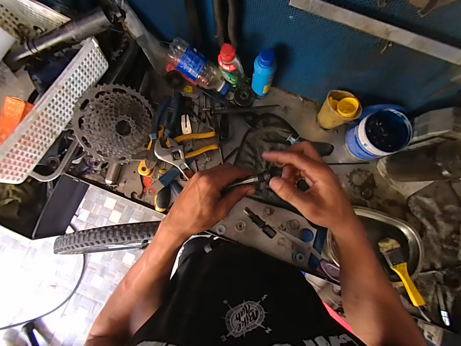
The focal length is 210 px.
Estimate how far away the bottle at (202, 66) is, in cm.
52.6
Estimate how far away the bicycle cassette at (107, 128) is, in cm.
47.9
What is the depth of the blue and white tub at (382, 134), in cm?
50.9
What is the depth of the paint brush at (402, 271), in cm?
47.7
